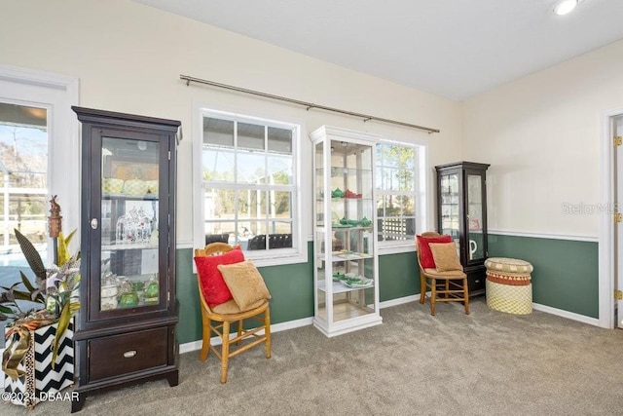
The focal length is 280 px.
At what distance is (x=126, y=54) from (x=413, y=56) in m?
2.78

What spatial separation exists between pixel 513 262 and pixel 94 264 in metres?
4.15

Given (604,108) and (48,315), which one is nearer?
(48,315)

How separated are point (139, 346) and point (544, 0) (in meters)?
4.02

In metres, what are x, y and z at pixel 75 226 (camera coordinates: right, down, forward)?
(-1.82, 0.14, 2.13)

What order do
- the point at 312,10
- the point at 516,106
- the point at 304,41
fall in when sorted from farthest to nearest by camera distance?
the point at 516,106, the point at 304,41, the point at 312,10

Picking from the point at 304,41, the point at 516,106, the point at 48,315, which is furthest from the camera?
the point at 516,106

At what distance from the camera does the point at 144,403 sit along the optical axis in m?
1.76

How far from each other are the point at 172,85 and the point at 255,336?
2.34m

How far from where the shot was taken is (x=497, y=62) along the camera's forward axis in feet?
10.5

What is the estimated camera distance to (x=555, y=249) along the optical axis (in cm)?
327

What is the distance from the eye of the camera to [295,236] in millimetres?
3051

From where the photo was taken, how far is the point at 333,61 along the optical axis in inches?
124

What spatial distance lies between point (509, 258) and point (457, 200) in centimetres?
100

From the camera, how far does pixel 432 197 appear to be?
3.98m

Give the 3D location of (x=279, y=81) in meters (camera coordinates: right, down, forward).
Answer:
(-0.33, -1.32, 2.88)

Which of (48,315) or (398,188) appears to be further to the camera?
(398,188)

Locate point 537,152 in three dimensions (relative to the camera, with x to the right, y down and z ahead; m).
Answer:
(2.78, -0.68, 3.40)

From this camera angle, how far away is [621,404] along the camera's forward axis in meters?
1.71

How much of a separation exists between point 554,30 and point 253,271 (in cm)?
356

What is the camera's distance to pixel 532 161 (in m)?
3.45

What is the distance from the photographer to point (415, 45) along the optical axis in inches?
112

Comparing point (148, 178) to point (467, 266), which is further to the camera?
point (467, 266)
